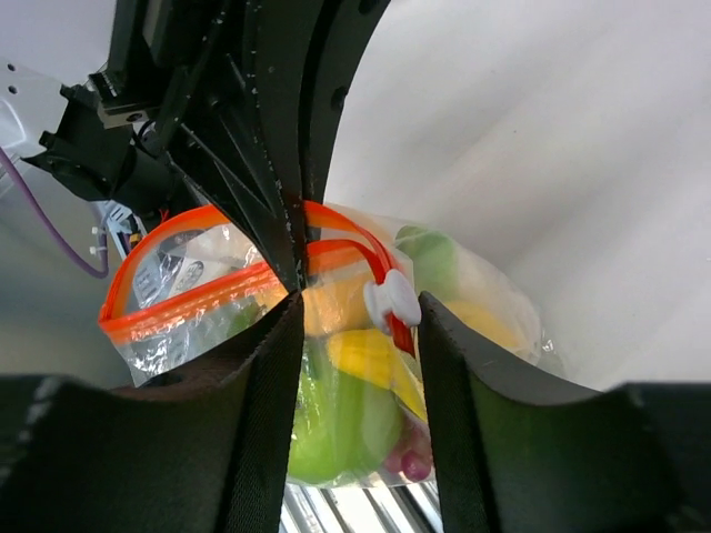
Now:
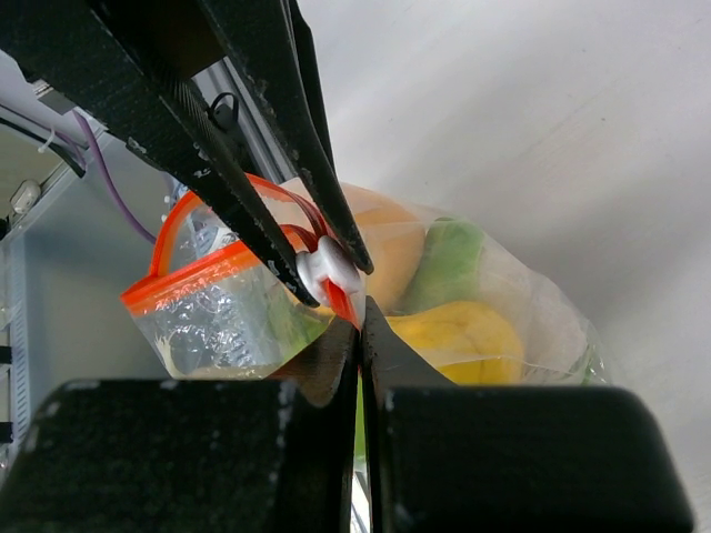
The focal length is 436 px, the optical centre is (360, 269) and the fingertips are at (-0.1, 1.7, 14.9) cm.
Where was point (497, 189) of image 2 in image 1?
[430, 197]
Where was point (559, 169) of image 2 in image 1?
[482, 176]
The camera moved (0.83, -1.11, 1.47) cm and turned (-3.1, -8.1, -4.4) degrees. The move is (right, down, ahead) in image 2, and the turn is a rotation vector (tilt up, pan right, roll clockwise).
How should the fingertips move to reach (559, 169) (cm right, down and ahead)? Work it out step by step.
In image 1: (482, 176)
Lens distortion: small, but the shift is too small to rely on once the turn is undone
Depth ≈ 33.3 cm
Right of the camera ≈ 15.3 cm
Down from the camera ≈ -7.8 cm
Offset = (right, down, depth) - fingertips = (15.3, -7.8, 33.3) - (-0.1, 1.7, 14.9) = (15.4, -9.5, 18.4) cm
Between the fingers? no
